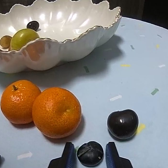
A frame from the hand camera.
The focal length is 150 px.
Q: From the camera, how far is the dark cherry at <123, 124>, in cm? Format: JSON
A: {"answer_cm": 12.3}
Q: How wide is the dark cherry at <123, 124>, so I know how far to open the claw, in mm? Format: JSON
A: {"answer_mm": 28}
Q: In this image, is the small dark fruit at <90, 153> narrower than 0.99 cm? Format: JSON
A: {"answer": false}
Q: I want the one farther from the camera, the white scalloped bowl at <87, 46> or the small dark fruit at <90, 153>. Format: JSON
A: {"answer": "white scalloped bowl"}
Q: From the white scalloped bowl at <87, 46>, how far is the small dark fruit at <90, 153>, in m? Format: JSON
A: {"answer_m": 0.119}
